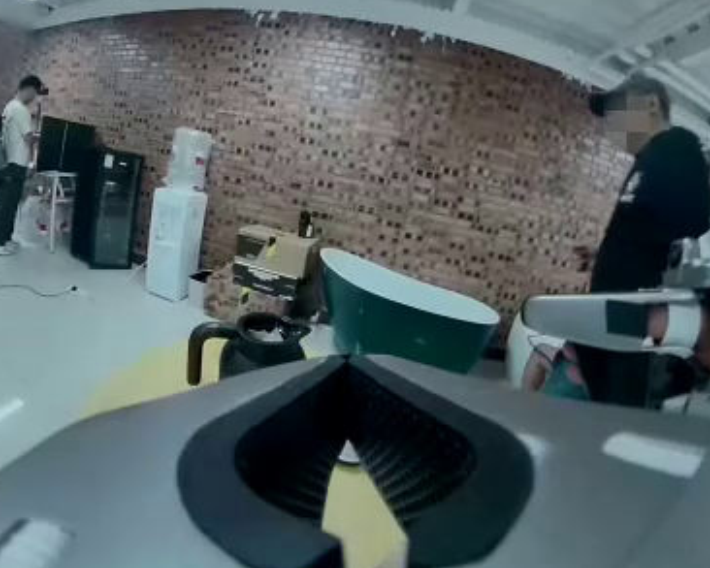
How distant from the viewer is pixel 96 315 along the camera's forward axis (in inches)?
63.04

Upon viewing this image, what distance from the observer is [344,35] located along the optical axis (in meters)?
1.724

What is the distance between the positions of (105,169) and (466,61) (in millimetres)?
3033

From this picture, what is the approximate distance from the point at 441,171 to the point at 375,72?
2.976 ft

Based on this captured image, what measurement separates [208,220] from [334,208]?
108.6 centimetres

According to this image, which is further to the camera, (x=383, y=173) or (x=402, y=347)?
(x=383, y=173)

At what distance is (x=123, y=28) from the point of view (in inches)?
68.97

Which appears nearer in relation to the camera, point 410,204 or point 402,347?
point 402,347

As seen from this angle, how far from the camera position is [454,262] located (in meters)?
2.196

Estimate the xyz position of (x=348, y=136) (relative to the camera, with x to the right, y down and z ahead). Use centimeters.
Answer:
(-5.2, -108.3, 197.3)

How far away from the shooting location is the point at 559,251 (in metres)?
2.095

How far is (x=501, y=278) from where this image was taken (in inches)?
86.71

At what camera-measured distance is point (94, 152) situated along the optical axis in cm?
179.8

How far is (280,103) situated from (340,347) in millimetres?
1864

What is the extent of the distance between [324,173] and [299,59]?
3.111 ft

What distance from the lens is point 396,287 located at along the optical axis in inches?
83.40

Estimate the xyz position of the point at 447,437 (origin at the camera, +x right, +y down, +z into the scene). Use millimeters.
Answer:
(25, 44, 79)

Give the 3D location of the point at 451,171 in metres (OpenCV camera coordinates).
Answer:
(0.717, -0.813, 1.985)

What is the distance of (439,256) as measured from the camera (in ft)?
7.199

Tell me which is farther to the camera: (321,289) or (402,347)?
(321,289)

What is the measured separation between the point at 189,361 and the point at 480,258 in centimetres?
215.5
